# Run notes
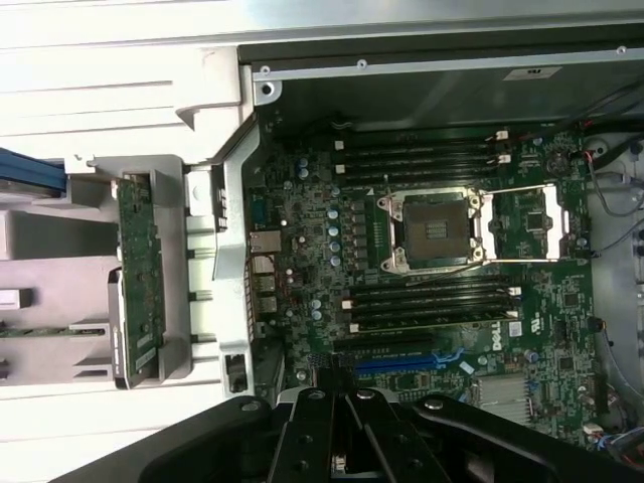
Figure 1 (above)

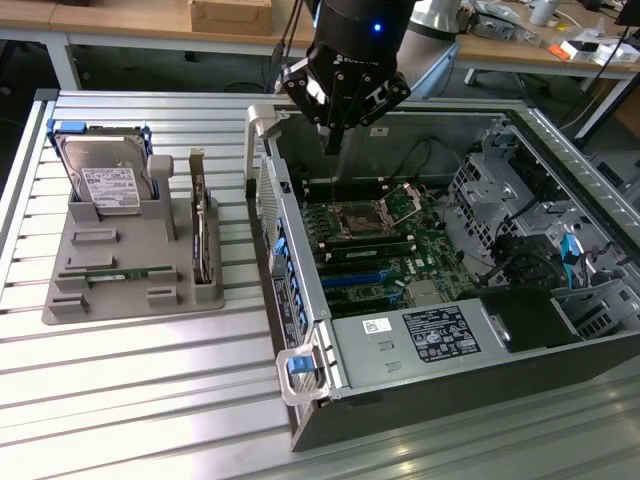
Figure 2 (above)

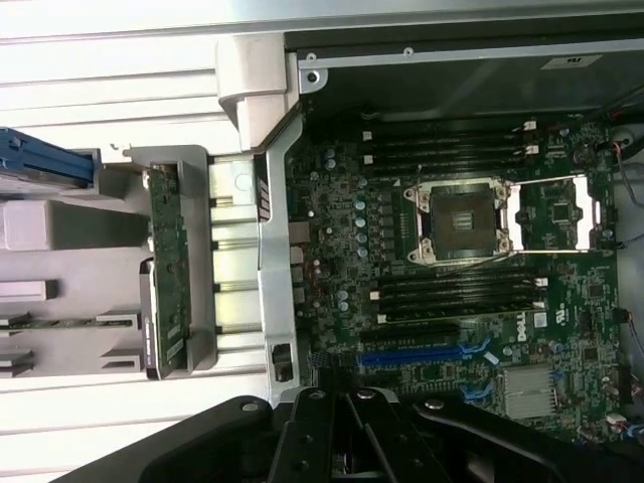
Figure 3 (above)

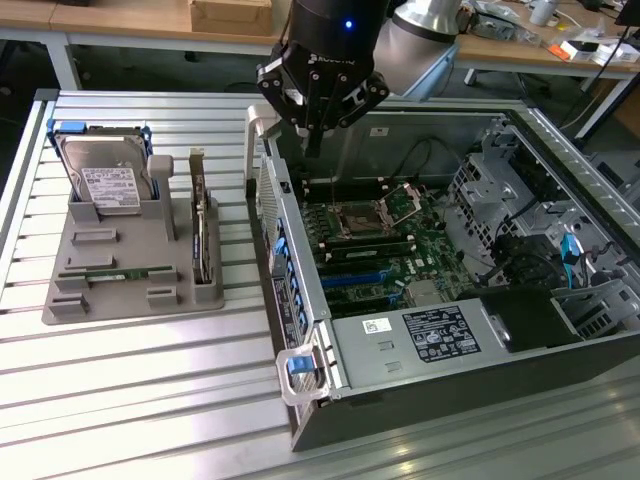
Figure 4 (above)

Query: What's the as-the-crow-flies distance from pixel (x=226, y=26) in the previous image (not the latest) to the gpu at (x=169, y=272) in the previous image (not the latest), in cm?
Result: roughly 23.1 cm
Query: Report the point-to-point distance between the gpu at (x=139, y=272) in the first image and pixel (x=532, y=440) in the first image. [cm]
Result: roughly 29.1 cm
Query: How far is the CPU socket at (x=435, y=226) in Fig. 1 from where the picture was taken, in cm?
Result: roughly 35.2 cm
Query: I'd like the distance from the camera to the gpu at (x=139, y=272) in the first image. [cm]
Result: roughly 30.6 cm
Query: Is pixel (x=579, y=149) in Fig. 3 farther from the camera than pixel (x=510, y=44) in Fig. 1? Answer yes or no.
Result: yes
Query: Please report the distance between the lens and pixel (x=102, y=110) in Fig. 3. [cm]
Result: roughly 36.2 cm
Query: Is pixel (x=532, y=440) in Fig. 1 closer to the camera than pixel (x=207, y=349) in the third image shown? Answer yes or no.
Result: yes
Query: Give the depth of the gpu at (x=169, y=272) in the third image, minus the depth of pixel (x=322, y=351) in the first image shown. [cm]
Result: -4.8 cm
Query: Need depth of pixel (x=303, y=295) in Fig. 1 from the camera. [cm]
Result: roughly 35.1 cm
